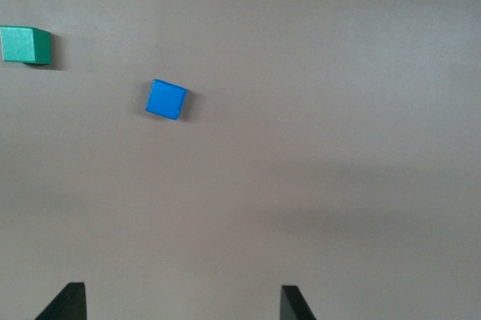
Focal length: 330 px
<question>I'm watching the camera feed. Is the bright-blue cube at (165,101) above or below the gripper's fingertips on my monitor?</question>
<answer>above</answer>
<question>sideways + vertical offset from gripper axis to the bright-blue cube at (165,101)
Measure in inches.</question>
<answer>left: 2.0 inches, then up: 4.9 inches</answer>
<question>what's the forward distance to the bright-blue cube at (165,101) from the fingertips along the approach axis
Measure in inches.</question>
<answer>13.8 inches</answer>
